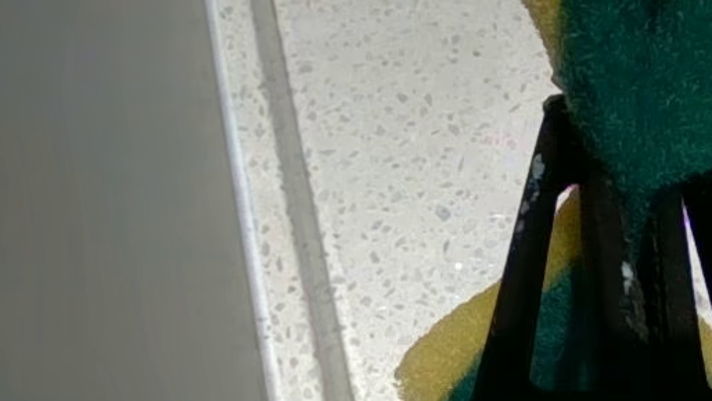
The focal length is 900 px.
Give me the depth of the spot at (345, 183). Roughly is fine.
Approx. 35 centimeters.
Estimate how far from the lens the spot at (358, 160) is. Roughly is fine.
Approx. 35 centimeters.
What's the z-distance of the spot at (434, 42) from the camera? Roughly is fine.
Approx. 37 centimeters.
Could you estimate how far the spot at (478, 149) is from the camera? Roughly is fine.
Approx. 34 centimeters.
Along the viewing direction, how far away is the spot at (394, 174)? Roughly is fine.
Approx. 35 centimeters.
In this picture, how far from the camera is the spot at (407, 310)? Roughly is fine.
Approx. 33 centimeters.
